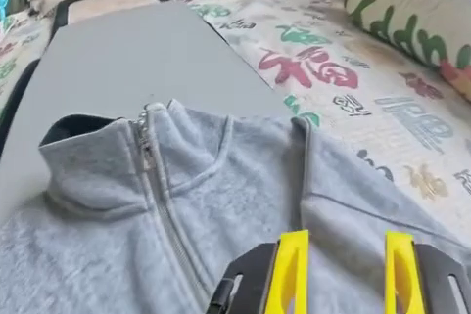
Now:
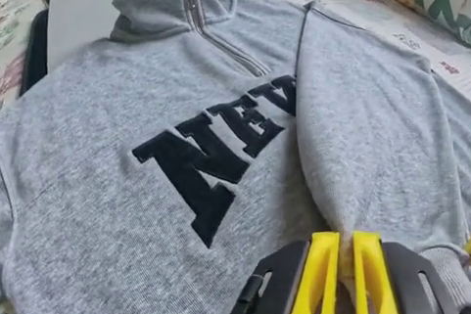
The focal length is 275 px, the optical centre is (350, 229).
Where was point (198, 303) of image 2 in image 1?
out of view
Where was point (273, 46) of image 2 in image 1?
hidden
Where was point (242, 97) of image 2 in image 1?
out of view
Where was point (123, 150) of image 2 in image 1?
out of view
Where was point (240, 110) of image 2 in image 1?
out of view
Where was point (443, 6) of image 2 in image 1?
out of view
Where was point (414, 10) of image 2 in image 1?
out of view
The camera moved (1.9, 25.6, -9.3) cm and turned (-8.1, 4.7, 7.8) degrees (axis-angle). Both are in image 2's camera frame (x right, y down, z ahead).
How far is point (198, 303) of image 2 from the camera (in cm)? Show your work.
In image 1: out of view, so can't triangulate
Depth by eye ~ 15.3 cm
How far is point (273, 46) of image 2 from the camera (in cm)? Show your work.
In image 1: hidden, so can't triangulate
Depth by eye ~ 31.9 cm
